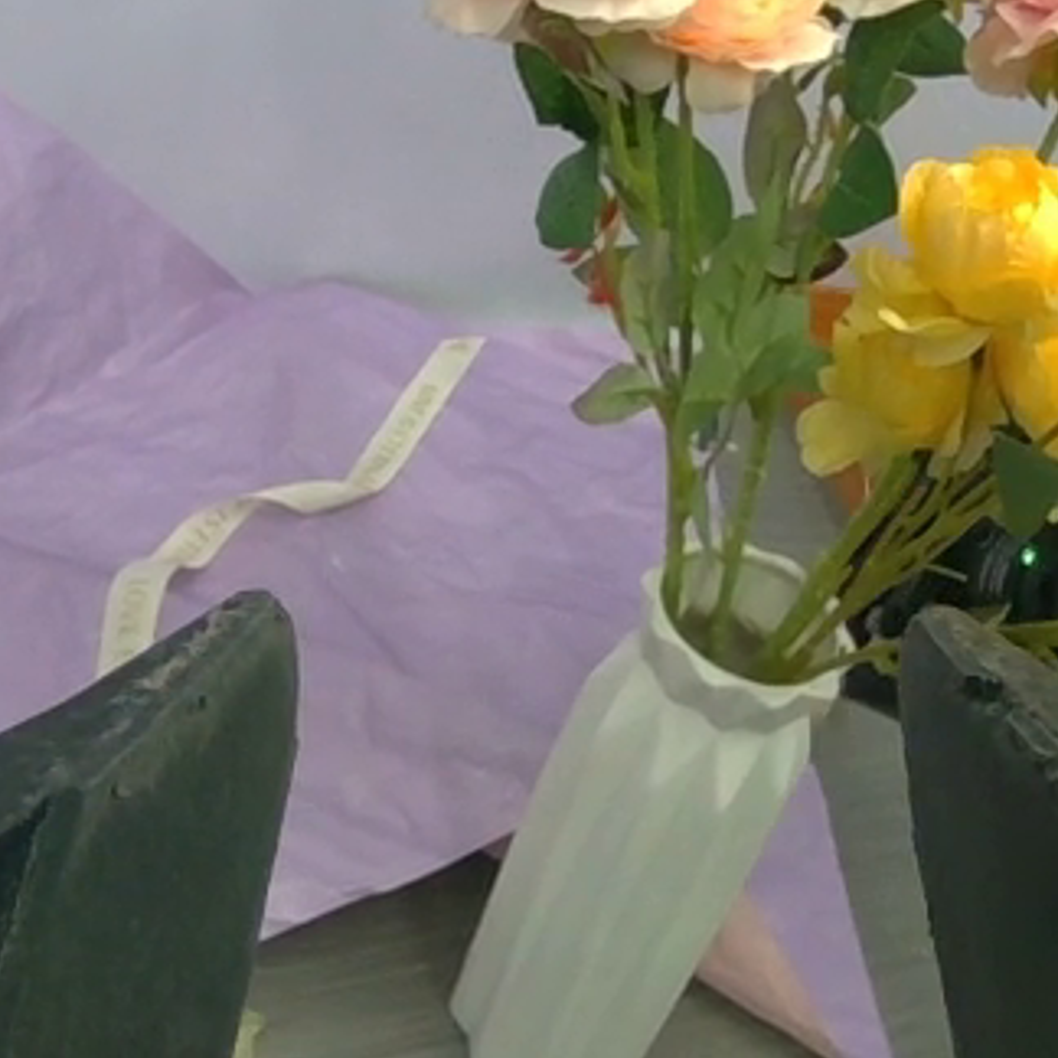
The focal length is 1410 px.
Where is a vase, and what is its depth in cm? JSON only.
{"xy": [635, 850], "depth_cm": 45.8}
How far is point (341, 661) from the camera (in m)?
0.69
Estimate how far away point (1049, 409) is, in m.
0.31
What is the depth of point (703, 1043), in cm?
59.1
